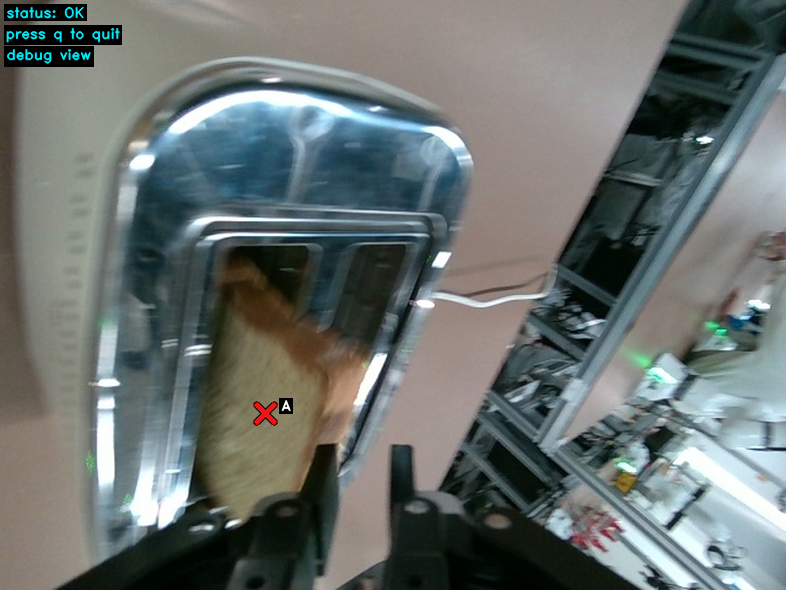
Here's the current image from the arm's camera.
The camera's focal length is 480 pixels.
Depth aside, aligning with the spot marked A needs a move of 4cm left and 2cm up.
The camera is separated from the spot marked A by 18cm.
